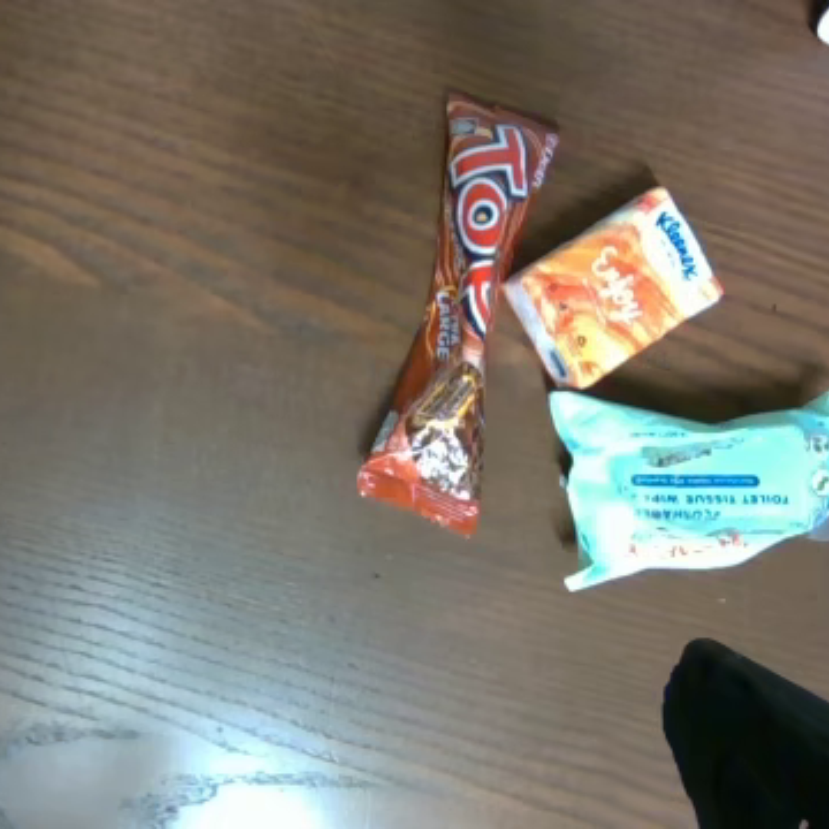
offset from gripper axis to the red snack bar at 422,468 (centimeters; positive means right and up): (4.6, -7.9)
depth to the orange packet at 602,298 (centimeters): 29.8
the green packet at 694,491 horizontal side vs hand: right
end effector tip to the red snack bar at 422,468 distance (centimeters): 21.0
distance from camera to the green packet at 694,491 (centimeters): 28.9
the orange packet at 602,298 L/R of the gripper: right
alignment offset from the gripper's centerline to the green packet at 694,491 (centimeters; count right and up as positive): (15.0, -8.1)
